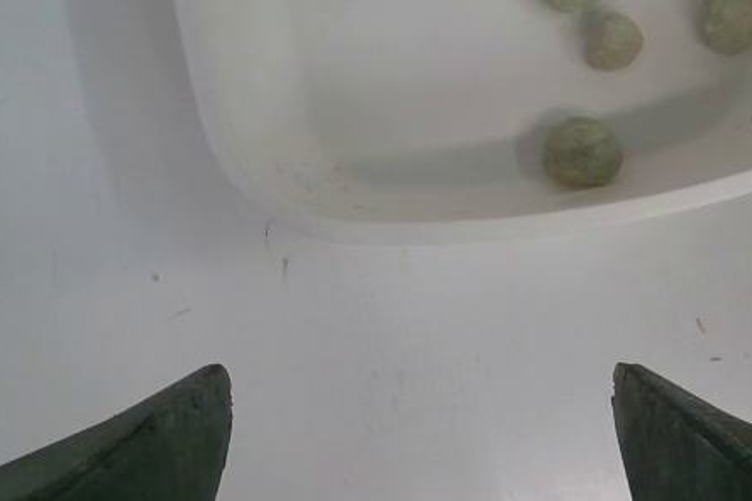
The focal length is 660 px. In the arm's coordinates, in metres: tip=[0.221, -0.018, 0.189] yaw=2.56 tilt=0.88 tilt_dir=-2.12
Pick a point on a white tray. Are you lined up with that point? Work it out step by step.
White tray: at (381, 65)
Spot straight below the gripper: (440, 336)
Error right in the picture ≈ -0.028 m
Error up in the picture ≈ 0.134 m
Picture right, in the arm's axes = (cos(yaw), sin(yaw)) = (cos(2.56), sin(2.56)) = (-0.836, 0.549)
Picture up, in the arm's axes = (-sin(yaw), cos(yaw)) = (-0.549, -0.836)
Move = error right × picture right + error up × picture up = -0.028 × (-0.836, 0.549) + 0.134 × (-0.549, -0.836) = (-0.050, -0.127) m
New position = tip + move = (0.221, -0.018) + (-0.050, -0.127) = (0.171, -0.145) m
Length of the move = √((-0.050)² + (-0.127)²) = 0.136 m
Lined up (within 0.02 m)? 0.136 ≥ 0.02, so no
